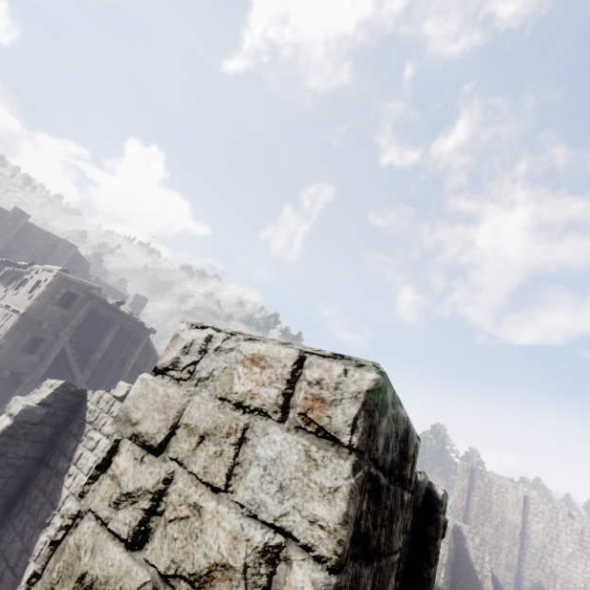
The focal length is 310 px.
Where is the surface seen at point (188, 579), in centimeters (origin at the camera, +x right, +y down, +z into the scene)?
(-38, 102, 110)

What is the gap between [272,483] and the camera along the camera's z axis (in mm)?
1164

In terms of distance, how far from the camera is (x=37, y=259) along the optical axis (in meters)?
28.4

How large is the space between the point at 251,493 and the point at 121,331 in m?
24.7

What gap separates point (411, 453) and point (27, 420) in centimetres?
1096

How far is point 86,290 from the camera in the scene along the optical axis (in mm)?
18460

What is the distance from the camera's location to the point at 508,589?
2914 centimetres

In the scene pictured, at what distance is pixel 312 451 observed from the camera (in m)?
1.17

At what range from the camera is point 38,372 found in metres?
16.6

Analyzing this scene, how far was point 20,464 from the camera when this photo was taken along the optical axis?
8.68 meters

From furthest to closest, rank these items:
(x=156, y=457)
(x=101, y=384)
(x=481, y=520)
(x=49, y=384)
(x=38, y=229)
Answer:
(x=481, y=520)
(x=38, y=229)
(x=101, y=384)
(x=49, y=384)
(x=156, y=457)

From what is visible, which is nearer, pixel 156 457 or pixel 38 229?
pixel 156 457

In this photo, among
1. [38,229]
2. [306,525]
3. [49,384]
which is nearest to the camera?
[306,525]

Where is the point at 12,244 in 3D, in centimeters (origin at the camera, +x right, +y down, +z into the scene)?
(-2491, -440, 2718)

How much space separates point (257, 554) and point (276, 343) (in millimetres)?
798

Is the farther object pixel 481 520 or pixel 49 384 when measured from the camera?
pixel 481 520

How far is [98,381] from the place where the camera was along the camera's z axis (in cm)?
2137

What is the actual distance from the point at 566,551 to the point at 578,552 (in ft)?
2.92

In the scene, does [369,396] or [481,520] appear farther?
[481,520]

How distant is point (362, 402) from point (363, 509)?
1.30 ft

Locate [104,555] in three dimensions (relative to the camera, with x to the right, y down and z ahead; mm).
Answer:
(-790, 1085, 1279)

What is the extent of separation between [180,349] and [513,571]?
146 ft

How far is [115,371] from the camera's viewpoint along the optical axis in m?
22.3
